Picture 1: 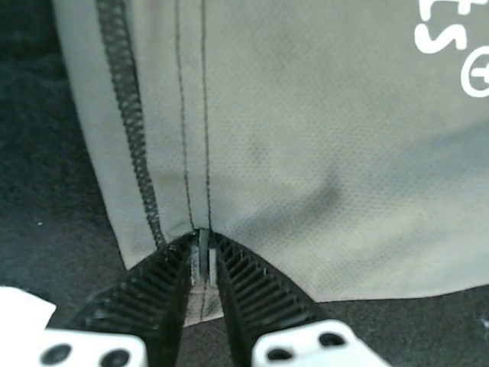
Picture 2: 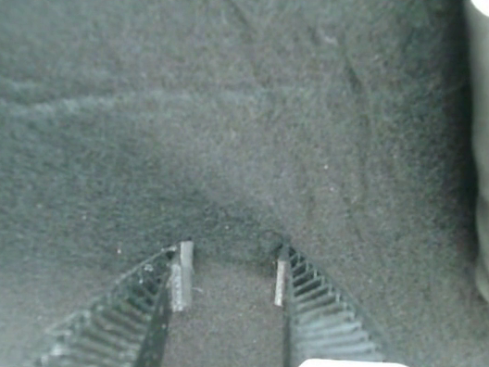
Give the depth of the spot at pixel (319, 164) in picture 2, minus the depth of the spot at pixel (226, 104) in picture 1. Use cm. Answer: 3 cm
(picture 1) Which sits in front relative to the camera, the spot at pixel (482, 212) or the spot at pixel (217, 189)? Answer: The spot at pixel (217, 189)
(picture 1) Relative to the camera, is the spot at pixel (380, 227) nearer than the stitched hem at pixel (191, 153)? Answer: No
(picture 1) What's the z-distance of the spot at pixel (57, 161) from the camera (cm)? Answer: 13 cm
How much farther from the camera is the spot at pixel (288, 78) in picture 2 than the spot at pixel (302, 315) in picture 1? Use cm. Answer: 6 cm
